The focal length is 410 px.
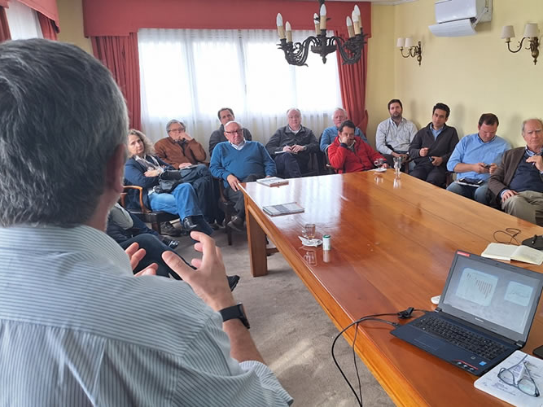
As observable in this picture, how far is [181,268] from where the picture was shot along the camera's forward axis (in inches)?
34.6

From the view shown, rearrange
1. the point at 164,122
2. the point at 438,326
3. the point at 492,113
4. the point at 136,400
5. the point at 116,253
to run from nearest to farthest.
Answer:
the point at 136,400 → the point at 116,253 → the point at 438,326 → the point at 492,113 → the point at 164,122

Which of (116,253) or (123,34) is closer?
(116,253)

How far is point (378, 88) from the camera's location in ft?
19.3

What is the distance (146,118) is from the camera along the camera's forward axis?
5056 mm

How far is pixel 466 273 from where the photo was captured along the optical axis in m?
1.26

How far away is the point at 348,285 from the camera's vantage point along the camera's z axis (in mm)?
1513

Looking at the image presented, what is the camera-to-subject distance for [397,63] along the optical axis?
5.83 meters

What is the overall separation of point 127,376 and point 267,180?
282cm

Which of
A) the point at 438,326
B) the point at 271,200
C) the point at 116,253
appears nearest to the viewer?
the point at 116,253

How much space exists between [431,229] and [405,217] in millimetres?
225

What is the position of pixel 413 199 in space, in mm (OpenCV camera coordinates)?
(891, -23, 2581)

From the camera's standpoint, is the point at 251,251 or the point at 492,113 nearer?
the point at 251,251

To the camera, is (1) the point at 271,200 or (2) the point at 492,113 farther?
(2) the point at 492,113

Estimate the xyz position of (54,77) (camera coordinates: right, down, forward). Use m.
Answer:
(-0.29, -0.17, 0.56)

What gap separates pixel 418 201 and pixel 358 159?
2000 mm

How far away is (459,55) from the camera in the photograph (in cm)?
469

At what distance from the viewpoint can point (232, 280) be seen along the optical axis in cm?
227

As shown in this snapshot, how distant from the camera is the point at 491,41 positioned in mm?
4250

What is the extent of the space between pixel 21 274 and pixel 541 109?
4.46 m

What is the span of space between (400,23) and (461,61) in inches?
51.8

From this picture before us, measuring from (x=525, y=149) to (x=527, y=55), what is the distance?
111cm

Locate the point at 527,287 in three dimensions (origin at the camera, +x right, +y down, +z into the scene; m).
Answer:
(0.70, 0.23, 1.13)
